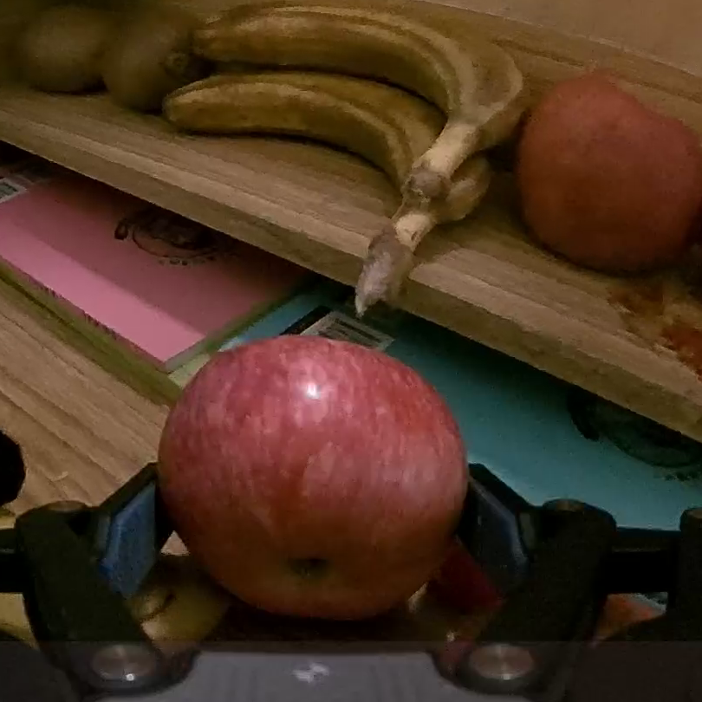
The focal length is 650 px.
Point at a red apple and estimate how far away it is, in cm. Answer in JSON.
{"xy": [311, 473], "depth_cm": 10.7}
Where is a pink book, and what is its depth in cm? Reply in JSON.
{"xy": [126, 257], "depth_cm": 27.7}
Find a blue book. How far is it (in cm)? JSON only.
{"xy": [567, 429], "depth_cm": 20.1}
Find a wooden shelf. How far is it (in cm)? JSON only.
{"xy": [271, 187], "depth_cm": 23.2}
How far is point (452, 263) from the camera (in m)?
0.20
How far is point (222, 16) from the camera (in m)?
0.25
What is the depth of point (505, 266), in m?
0.20
